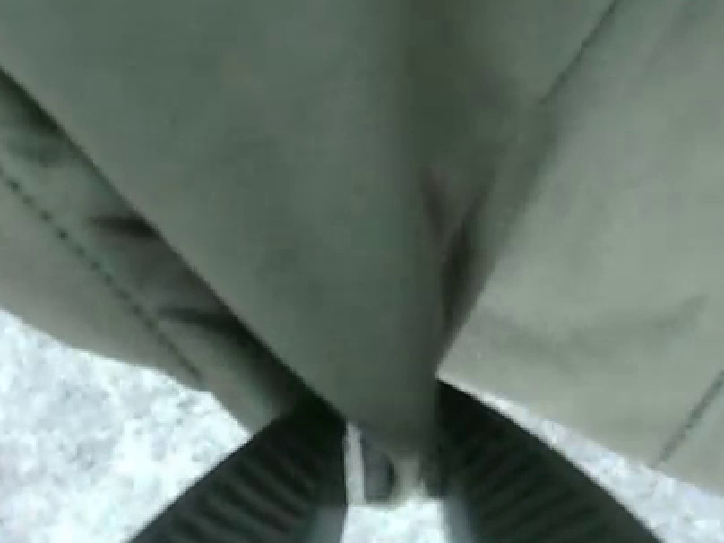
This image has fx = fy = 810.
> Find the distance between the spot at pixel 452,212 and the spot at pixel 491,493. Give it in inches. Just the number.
1.8
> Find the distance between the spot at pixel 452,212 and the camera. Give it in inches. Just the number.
5.1
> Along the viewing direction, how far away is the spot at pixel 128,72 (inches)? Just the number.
4.4
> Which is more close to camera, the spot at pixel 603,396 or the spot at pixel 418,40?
spot at pixel 418,40
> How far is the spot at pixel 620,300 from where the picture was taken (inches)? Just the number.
5.5
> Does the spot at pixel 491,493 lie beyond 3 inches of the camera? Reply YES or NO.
YES
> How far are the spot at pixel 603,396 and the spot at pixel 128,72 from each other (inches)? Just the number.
3.9
